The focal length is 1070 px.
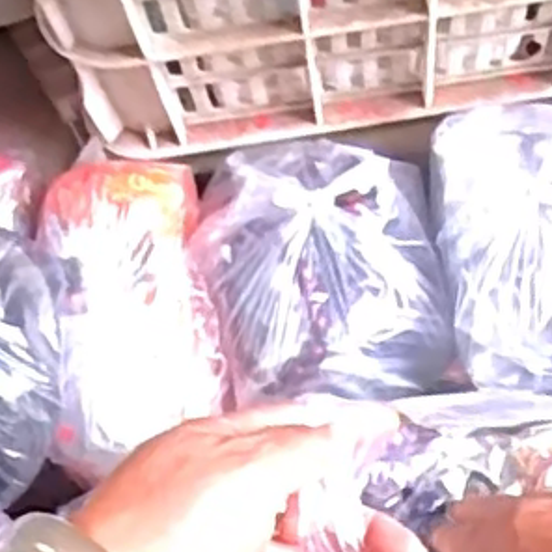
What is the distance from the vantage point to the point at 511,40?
0.621m

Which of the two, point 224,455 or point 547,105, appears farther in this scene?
point 547,105

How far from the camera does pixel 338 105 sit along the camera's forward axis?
64.5 cm

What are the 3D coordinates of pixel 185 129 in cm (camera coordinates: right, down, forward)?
(-5.3, -8.6, 64.9)

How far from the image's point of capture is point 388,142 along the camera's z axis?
0.649 metres

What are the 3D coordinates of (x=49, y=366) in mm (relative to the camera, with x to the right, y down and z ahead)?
(-117, 47, 561)

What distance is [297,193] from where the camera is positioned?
58.8cm

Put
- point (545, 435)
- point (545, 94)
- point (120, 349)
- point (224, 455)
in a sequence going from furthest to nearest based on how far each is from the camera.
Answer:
point (545, 94) > point (120, 349) > point (545, 435) > point (224, 455)

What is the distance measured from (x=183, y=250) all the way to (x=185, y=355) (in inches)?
2.43

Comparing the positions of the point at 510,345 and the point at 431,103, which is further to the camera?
the point at 431,103

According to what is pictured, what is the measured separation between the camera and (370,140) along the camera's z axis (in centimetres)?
65.3

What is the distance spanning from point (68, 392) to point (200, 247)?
110 millimetres

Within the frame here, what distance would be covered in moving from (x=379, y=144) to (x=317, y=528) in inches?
13.20

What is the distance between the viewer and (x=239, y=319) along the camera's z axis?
1.930 ft

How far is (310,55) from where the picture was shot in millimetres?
590

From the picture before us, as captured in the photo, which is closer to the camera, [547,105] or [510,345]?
[510,345]

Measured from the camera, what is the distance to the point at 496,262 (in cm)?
55.6

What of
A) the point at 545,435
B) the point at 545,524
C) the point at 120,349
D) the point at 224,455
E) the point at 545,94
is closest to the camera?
the point at 224,455

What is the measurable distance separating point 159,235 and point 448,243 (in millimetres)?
161

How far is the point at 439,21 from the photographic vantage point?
1.916ft

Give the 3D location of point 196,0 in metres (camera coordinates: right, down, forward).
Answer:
(-0.038, -0.134, 0.541)

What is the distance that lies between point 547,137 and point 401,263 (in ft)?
0.375

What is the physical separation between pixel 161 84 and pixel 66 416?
0.622 feet
